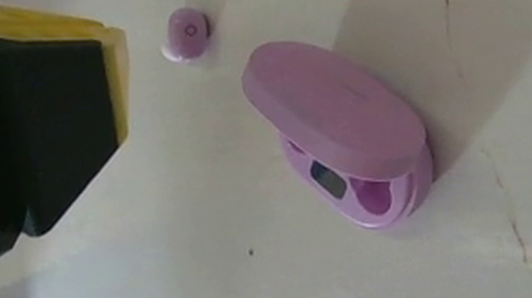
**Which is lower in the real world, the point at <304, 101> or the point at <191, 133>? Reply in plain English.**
The one that's lower is the point at <191, 133>.

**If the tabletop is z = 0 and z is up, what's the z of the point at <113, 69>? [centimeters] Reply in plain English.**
Relative to the tabletop, the height of the point at <113, 69> is 7.0 centimetres.

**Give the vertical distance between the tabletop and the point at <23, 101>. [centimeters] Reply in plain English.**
The point at <23, 101> is 10.2 centimetres above the tabletop.

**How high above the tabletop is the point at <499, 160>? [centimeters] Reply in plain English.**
Relative to the tabletop, the height of the point at <499, 160> is 0.0 centimetres.

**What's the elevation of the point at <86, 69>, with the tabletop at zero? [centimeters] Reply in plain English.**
Relative to the tabletop, the height of the point at <86, 69> is 8.0 centimetres.

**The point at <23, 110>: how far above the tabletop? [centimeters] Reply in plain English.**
Measured up from the tabletop, the point at <23, 110> is at 10.2 centimetres.

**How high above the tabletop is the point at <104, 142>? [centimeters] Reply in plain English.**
The point at <104, 142> is 7.6 centimetres above the tabletop.

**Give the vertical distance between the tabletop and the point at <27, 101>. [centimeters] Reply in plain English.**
Measured up from the tabletop, the point at <27, 101> is at 10.0 centimetres.

